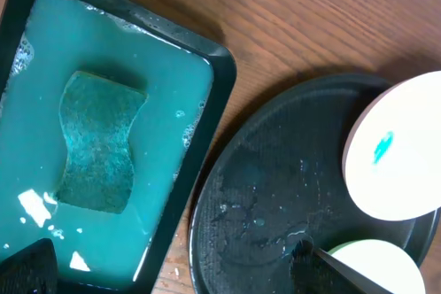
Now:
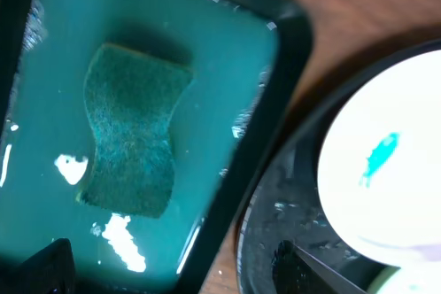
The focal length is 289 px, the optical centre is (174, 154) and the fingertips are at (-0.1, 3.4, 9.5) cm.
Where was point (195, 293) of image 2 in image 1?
[150, 289]
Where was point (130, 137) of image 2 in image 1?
[97, 144]
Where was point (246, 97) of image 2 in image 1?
[191, 115]
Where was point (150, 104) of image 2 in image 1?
[113, 118]
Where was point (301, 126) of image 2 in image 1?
[233, 138]
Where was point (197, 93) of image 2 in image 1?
[150, 110]
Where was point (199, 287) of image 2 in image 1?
[154, 282]
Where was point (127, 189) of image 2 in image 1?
[93, 188]
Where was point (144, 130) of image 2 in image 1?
[108, 139]
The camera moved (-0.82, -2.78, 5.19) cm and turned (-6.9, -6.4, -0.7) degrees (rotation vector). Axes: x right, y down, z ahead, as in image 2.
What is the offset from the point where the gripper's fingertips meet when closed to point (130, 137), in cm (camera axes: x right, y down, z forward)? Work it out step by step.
In image 1: (97, 144)
Lens distortion: small
Without the rotation = (97, 144) rotated by (6.9, 6.4, 0.7) degrees = (130, 109)
Disparity in y = 109 − 137 = -28 px
Pixels from centre = 109 − 154 = -45 px
Depth = (focal length × move down − pixels from centre × move ahead) ÷ disparity = (289 × (-2.78) − (-45) × 5.19) ÷ (-28) = (-803.42 − (-233.55)) ÷ (-28) = -569.87 ÷ (-28) = 20.4 cm
Right of the camera = (x − centre x) × depth ÷ focal length = (130 − 174) × 20.4 ÷ 289 = -3.1 cm
Down from the camera = (y − centre y) × depth ÷ focal length = (137 − 154) × 20.4 ÷ 289 = -1.2 cm
From the fingertips = (right, down, depth) − fingertips = (-3.1, -1.2, 20.4) − (-0.1, 3.4, 9.5) = (-3.0, -4.6, 10.9) cm
Between the fingers? no
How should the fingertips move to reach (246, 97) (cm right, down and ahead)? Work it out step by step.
In image 1: (191, 115)
Lens distortion: small
Without the rotation = (191, 115) rotated by (6.9, 6.4, 0.7) degrees = (225, 78)
Disparity in x = 225 − 246 = -21 px
Pixels from centre = 225 − 174 = 51 px
Depth = (focal length × move right − pixels from centre × move ahead) ÷ disparity = (289 × (-0.82) − 51 × 5.19) ÷ (-21) = (-236.98 − 264.69) ÷ (-21) = -501.67 ÷ (-21) = 23.9 cm
Right of the camera = (x − centre x) × depth ÷ focal length = (246 − 174) × 23.9 ÷ 289 = 6.0 cm
Down from the camera = (y − centre y) × depth ÷ focal length = (97 − 154) × 23.9 ÷ 289 = -4.7 cm
From the fingertips = (right, down, depth) − fingertips = (6.0, -4.7, 23.9) − (-0.1, 3.4, 9.5) = (6.1, -8.1, 14.4) cm
Between the fingers? no
